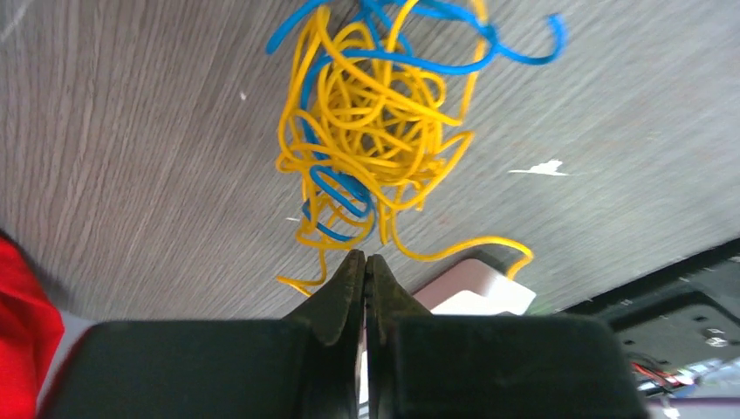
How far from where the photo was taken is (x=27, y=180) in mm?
193

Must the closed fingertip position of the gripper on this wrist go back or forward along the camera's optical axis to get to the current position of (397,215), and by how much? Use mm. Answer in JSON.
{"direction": "forward", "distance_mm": 36}

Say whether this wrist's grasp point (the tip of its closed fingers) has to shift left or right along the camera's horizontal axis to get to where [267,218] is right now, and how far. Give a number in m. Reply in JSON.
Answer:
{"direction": "left", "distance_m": 0.051}

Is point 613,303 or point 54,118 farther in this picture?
point 613,303

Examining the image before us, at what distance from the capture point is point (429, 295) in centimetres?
21.8

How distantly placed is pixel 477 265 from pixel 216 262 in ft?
0.502

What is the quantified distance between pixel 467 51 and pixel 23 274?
0.949ft

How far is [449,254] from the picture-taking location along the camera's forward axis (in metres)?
0.200

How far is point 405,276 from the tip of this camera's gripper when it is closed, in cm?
8.0

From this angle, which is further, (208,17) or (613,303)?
(613,303)

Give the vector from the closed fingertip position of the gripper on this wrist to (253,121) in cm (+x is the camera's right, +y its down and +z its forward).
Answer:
(-4.5, -5.5, 0.6)

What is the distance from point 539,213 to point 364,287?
4.42 inches

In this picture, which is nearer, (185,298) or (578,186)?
(578,186)

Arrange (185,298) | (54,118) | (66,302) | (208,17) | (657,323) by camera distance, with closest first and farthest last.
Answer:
(208,17) → (54,118) → (657,323) → (185,298) → (66,302)

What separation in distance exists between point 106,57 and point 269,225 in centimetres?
10.0

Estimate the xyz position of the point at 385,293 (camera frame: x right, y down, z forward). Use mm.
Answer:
(4, 21, 97)

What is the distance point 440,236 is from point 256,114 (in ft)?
0.348

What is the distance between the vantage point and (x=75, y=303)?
11.23 inches

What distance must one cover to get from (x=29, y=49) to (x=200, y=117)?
0.209 feet

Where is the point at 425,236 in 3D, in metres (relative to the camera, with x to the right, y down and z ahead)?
(0.029, 0.013, 0.196)

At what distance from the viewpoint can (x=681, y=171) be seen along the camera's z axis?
0.154 metres

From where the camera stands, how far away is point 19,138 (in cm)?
17.3

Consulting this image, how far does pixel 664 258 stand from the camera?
7.56 inches

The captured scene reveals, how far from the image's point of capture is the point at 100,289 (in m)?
0.266

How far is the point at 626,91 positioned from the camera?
0.132m

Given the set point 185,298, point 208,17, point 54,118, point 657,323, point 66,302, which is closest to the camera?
point 208,17

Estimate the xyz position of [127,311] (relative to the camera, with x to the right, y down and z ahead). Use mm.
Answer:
(-185, 76, 285)
